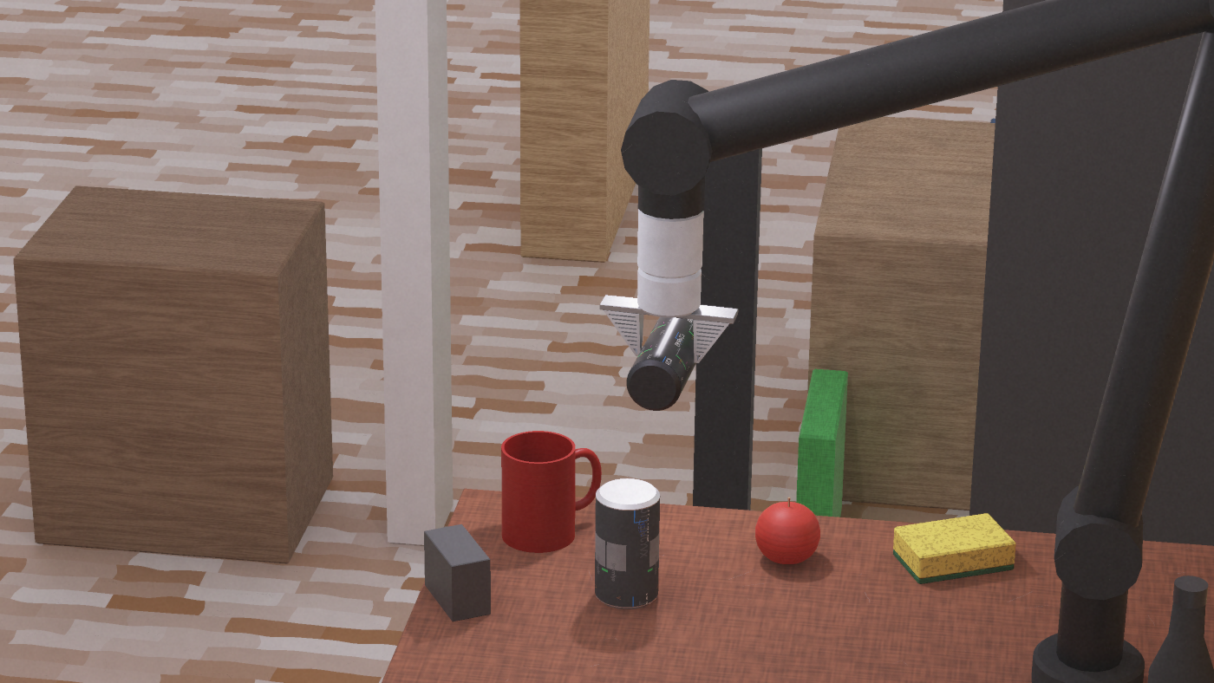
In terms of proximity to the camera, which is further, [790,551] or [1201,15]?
[790,551]

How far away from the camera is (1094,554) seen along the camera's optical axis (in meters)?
2.887

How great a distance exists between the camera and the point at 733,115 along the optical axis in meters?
2.786

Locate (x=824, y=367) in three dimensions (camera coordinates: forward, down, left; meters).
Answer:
(4.664, 0.039, -0.334)

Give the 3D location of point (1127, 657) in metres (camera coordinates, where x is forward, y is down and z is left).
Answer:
(2.980, 0.311, -0.512)

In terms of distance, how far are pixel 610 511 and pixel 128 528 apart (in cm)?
165.1

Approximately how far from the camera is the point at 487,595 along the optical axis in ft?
10.189

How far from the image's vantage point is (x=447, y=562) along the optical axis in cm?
308.4

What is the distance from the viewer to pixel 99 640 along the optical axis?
14.231ft

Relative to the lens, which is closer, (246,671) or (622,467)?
(246,671)

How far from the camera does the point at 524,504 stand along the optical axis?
3.218m

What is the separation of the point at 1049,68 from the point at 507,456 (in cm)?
79.0

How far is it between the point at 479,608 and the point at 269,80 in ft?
11.751

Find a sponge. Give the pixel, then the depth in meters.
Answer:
(954, 549), 3.186 meters

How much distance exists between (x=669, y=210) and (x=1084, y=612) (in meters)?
0.565

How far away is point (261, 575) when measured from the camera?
4520 mm

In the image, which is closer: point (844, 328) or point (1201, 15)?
point (1201, 15)

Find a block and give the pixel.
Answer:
[457, 572]

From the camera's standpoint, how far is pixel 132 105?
251.41 inches
